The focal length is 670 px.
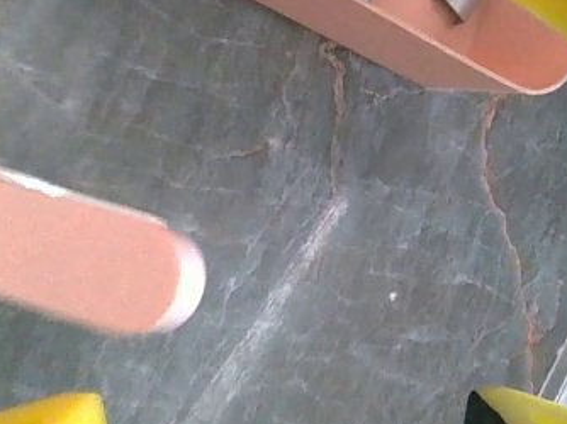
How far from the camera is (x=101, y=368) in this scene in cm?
17.8

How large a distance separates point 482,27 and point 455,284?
88 mm

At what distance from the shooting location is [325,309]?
0.681ft

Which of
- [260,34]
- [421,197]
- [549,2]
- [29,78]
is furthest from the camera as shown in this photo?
[421,197]

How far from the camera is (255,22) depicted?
0.194 m

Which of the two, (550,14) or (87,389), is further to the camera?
(87,389)

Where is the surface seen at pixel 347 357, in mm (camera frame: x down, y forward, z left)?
(45, 211, -20)

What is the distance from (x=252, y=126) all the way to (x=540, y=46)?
91mm

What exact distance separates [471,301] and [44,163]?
0.147 meters

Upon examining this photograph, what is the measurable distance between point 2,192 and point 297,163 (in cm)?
9.1

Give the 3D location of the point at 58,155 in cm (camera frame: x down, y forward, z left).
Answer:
(-1.5, 17.1, 5.8)

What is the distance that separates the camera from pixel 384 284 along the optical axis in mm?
217

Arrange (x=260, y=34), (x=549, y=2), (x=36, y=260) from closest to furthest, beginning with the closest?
(x=549, y=2) → (x=36, y=260) → (x=260, y=34)

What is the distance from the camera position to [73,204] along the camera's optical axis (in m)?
0.138

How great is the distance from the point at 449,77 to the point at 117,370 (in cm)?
12.4

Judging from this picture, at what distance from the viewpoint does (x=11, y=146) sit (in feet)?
0.544

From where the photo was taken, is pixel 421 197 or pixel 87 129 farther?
pixel 421 197

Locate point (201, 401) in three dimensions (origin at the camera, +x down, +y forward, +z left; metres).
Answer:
(0.053, 0.191, 0.023)

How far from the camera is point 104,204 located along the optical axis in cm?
17.4

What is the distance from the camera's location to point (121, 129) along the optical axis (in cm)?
17.8

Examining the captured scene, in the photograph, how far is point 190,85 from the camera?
0.186 meters

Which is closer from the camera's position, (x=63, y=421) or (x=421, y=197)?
(x=63, y=421)

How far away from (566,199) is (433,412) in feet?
0.310
